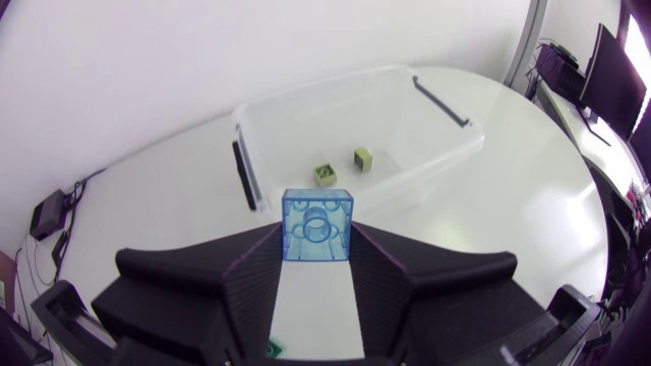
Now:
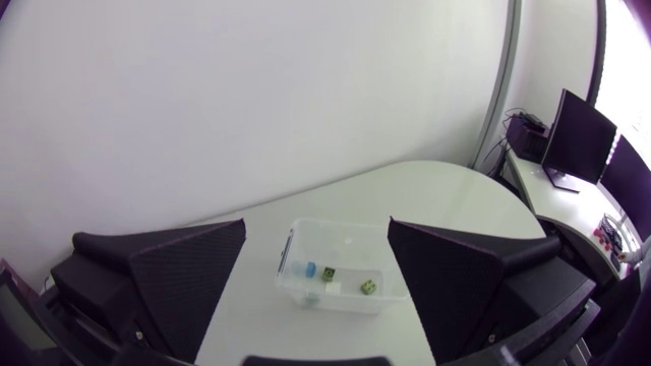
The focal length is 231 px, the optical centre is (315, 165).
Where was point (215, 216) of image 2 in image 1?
[177, 130]
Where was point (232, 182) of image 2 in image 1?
[194, 76]
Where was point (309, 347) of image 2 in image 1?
[302, 337]
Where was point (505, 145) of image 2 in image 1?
[536, 76]
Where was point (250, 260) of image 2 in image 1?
[213, 185]
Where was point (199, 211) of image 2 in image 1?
[156, 126]
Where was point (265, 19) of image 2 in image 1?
out of view
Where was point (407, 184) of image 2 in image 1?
[440, 87]
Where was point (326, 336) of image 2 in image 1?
[331, 317]
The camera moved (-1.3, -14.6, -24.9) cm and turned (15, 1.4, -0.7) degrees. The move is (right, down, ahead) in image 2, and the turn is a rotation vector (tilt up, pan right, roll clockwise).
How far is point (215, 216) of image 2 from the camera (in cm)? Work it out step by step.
Same point in image 1: (177, 130)
Lens distortion: too large to triangulate
Depth ≈ 78.5 cm
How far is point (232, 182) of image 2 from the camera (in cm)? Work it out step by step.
Same point in image 1: (194, 76)
Lens distortion: too large to triangulate
Depth ≈ 74.0 cm
